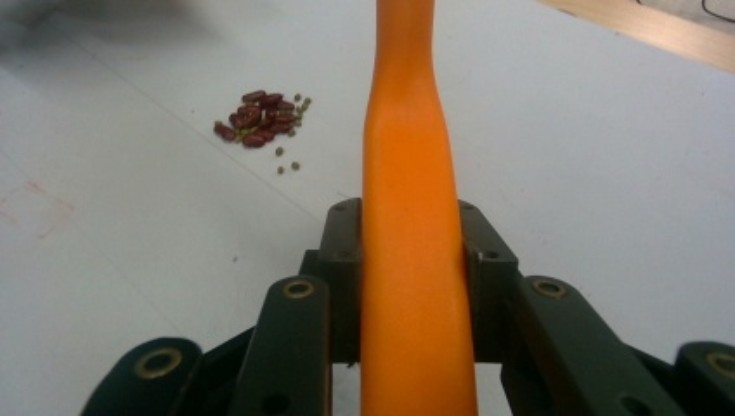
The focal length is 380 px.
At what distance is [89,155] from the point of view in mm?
247

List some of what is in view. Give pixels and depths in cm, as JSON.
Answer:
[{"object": "orange handle", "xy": [415, 260], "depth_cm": 8.2}, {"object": "beans", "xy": [257, 113], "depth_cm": 26.0}]

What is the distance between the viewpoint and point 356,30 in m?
0.320

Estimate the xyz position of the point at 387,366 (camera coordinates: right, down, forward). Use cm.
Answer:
(0.4, 3.0, 7.2)

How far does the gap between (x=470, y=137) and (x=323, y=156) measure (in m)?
0.102

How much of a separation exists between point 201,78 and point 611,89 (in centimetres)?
31.4

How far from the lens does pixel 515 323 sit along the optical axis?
73mm

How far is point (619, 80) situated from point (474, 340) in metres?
0.305

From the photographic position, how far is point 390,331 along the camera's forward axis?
7.5cm

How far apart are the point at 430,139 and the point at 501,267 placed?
4.1cm

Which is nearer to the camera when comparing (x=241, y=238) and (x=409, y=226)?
(x=409, y=226)

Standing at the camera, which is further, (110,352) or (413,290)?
(110,352)

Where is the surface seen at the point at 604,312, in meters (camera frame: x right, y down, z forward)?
(0.126, 0.056, 0.199)

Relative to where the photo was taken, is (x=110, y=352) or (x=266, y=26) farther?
(x=266, y=26)

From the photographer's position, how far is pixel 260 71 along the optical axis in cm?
29.1

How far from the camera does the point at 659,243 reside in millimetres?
220

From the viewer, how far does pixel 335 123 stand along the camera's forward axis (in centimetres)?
26.4

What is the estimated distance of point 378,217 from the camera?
0.290 feet
